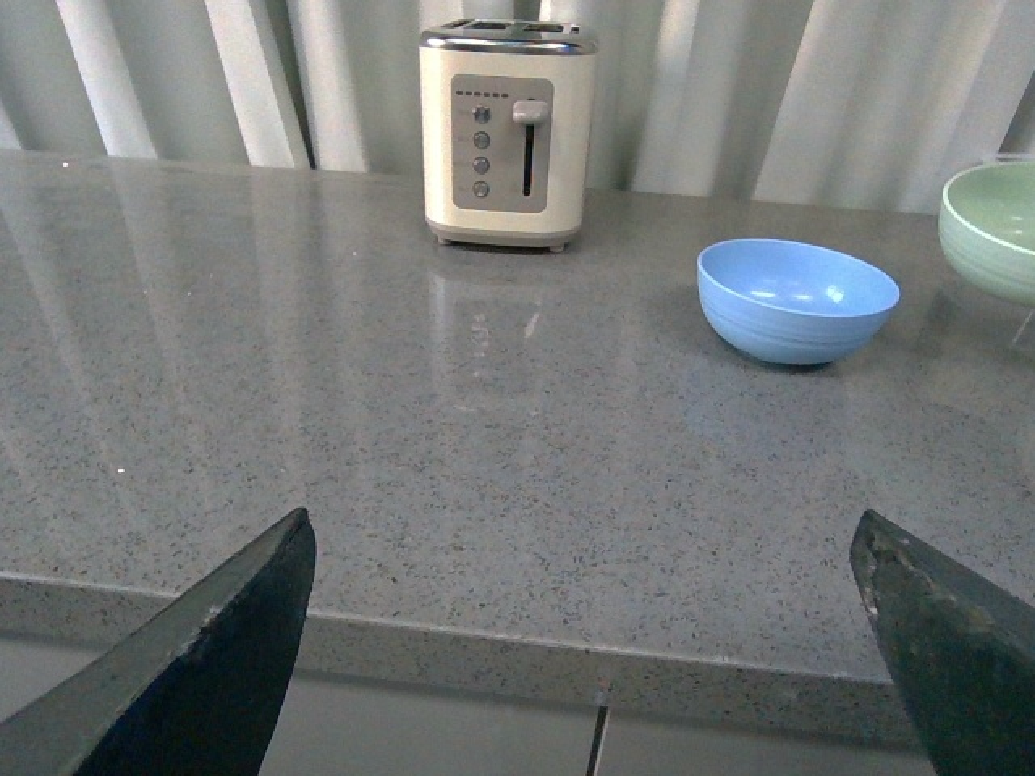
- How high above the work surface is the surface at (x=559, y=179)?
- ~7.6 centimeters.
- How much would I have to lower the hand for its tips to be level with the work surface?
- ~14.2 centimeters.
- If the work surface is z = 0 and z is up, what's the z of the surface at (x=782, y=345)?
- ~2.7 centimeters.
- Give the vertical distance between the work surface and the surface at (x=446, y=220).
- ~3.6 centimeters.
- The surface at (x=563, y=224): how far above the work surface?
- ~3.5 centimeters.
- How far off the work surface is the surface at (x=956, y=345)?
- ~0.0 centimeters.
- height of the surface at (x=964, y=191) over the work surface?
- ~10.3 centimeters.
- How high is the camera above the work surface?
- ~21.4 centimeters.
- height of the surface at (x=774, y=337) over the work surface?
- ~3.3 centimeters.
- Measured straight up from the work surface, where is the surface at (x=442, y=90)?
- ~14.3 centimeters.
